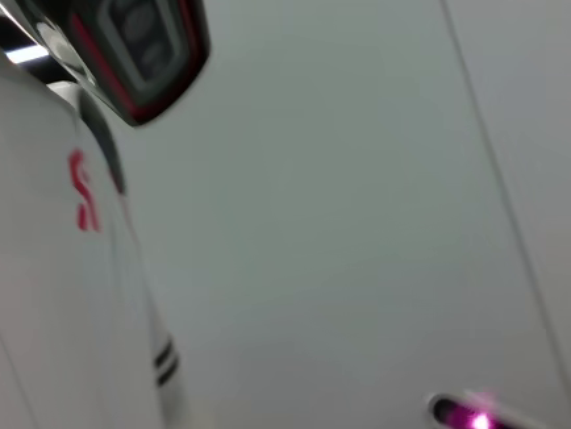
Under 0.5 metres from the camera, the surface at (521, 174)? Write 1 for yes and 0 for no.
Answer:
0
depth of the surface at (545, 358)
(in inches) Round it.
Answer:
33 inches
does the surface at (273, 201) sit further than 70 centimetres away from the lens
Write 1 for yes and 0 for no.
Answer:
1
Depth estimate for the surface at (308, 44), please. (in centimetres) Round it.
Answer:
91 centimetres
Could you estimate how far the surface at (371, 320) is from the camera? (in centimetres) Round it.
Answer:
87 centimetres
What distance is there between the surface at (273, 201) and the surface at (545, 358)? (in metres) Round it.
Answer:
0.34 metres
